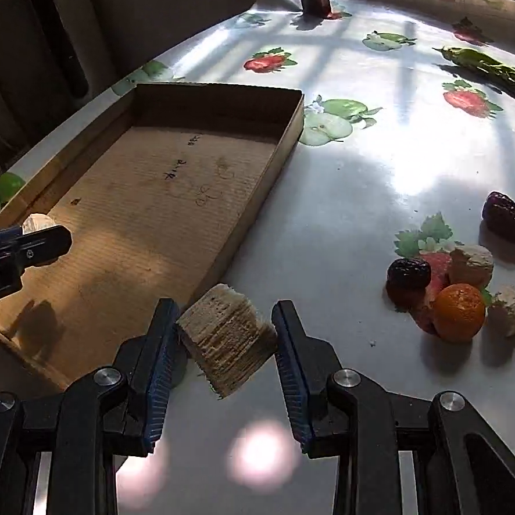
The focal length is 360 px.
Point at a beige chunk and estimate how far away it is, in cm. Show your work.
Location: (222, 329)
Edges: (197, 363), (254, 308)
Size in the image = √((254 − 197)² + (363 − 308)²) = 79 px
Physical size ≈ 2.5 cm
Distance = focal length × physical size / size in the image = 360 × 2.5 / 79 = 11.4 cm
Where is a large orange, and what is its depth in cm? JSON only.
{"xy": [458, 306], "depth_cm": 15.4}
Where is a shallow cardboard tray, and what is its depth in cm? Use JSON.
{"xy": [157, 190], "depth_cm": 30.0}
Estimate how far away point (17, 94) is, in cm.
171.2
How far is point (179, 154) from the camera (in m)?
0.33
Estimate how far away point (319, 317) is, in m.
0.20
